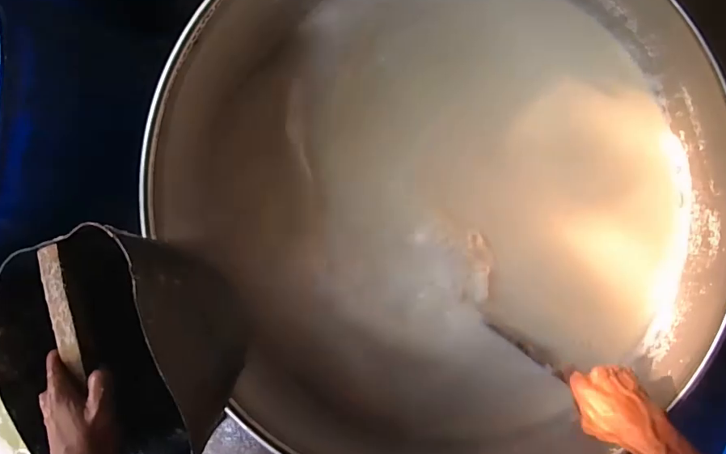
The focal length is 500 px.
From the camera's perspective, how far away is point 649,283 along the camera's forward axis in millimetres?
683

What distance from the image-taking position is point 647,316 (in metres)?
0.676

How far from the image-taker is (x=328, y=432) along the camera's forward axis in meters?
0.634

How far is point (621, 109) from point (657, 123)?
0.215 ft

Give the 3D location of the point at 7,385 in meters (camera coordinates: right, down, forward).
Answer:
(-0.399, 0.172, 0.430)

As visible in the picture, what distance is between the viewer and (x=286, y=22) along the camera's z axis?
72.2 centimetres

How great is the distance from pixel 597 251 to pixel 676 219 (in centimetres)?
15.2

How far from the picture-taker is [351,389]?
69.3 centimetres

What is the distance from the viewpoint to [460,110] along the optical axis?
74.9cm

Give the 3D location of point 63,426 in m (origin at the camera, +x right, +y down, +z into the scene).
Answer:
(-0.271, 0.179, 0.362)

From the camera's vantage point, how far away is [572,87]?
0.713 m

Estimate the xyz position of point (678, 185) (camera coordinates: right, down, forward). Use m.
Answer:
(0.504, -0.078, 0.670)

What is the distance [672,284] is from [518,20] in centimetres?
48.1

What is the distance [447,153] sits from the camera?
0.752 metres

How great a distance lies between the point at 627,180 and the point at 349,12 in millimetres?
516

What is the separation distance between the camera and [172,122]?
62.5 cm

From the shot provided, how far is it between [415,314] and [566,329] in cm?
23.9
